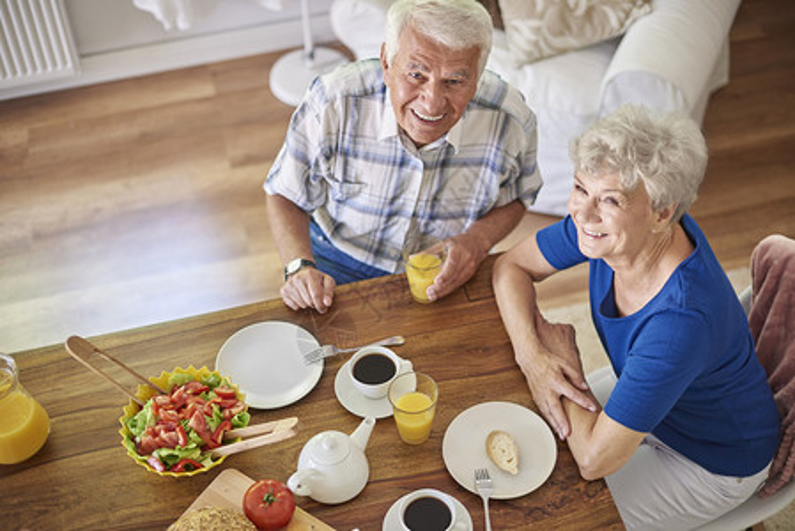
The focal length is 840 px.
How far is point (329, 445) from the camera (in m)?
1.434
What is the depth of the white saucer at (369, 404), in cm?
161.0
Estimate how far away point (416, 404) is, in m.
1.537
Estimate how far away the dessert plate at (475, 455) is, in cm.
154.0
